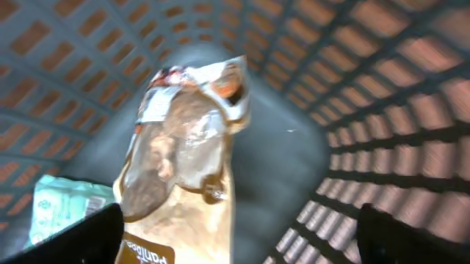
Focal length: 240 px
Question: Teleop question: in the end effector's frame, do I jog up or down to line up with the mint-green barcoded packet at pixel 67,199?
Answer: Shift down.

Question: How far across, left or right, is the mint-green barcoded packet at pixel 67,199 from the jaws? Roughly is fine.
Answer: 18 cm to the left, roughly.

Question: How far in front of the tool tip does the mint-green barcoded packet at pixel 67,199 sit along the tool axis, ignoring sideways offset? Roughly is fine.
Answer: Approximately 12 cm.

